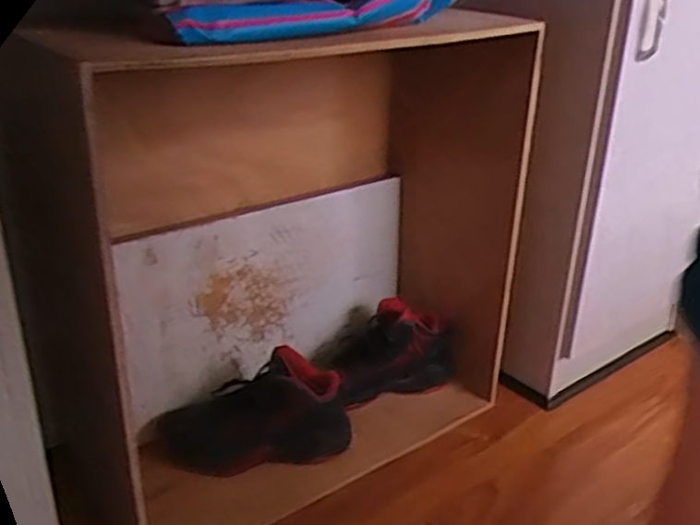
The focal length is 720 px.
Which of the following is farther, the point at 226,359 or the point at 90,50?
the point at 226,359

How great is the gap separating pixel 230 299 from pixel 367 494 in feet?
1.110

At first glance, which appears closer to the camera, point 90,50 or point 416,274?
point 90,50

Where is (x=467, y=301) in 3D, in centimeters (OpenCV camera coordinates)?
(19.0, 6.3, 116.6)

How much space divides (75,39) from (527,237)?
2.336ft

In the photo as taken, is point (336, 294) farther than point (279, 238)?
Yes

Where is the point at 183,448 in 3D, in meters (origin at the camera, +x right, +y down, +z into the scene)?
(-0.231, 0.258, 1.005)

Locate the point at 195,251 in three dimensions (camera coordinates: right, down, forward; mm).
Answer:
(-218, -15, 1020)

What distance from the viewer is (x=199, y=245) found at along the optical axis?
1.022 metres

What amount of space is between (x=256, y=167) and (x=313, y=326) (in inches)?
11.30

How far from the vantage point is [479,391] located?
119.3cm

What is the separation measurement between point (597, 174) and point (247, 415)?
23.81 inches

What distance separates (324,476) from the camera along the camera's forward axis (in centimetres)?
101.5

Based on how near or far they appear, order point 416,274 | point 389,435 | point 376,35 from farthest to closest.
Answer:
1. point 416,274
2. point 389,435
3. point 376,35

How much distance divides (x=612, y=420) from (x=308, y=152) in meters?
0.638

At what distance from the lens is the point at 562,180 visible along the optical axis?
3.725 ft

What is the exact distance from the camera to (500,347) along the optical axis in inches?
46.57

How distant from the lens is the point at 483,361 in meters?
1.188

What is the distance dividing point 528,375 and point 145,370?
0.613m

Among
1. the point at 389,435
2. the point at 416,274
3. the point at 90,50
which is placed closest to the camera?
the point at 90,50

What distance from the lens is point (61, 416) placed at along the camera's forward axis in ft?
2.598

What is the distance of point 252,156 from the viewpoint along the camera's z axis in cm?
103.6

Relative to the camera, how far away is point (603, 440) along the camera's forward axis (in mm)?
1106
